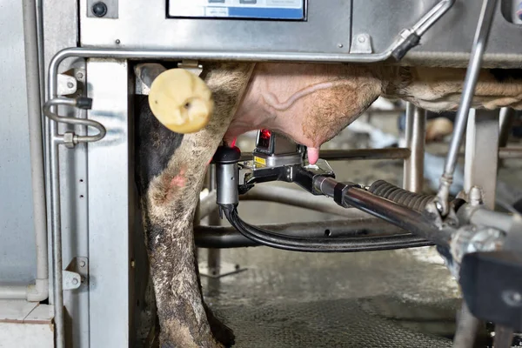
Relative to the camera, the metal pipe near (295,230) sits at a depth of 8.7 feet.
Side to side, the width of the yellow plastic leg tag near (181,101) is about 0.4 feet.
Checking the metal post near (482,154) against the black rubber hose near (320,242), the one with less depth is the black rubber hose.
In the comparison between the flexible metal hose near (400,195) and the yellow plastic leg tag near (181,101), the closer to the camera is the yellow plastic leg tag.
